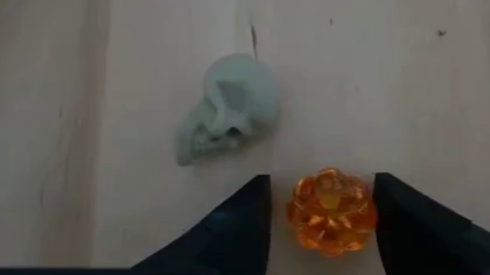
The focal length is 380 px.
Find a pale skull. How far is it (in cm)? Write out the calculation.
Location: (231, 118)
Edge pixels: (184, 118), (275, 87)
Size in pixels = √((275 − 184)² + (118 − 87)²) = 96 px
Physical size ≈ 2.7 cm
Distance from the camera = focal length × physical size ÷ size in pixels = 380 × 2.7 ÷ 96 = 10.7 cm
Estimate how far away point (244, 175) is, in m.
0.107
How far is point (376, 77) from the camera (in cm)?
11.2
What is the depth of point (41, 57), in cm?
11.1
